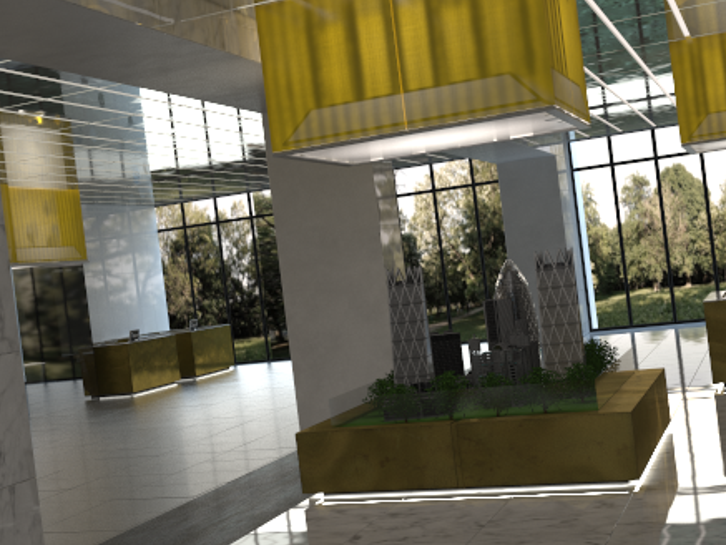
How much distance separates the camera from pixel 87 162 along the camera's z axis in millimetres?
31961

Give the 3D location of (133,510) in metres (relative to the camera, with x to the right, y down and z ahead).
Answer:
(-2.80, 3.01, 17.88)

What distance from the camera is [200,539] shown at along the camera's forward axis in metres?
15.5

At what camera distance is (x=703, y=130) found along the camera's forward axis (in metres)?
26.8

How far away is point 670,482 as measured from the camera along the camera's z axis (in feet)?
55.8

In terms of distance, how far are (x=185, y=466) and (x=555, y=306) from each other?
6.22 metres

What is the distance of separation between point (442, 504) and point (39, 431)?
16395mm

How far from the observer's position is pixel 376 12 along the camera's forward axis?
55.3 feet

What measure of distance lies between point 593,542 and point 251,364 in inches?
1421

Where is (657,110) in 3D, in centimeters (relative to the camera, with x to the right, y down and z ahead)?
(713, -411, 4080)

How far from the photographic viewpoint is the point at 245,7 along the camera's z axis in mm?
17137

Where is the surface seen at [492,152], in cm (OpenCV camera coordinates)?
(311, -309, 3973)

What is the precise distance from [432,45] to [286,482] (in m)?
6.15

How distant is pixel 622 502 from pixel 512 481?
143cm

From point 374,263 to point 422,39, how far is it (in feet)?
22.1

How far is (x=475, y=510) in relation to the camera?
52.6 ft

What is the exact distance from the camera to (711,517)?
1473 cm

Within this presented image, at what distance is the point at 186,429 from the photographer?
92.5 ft
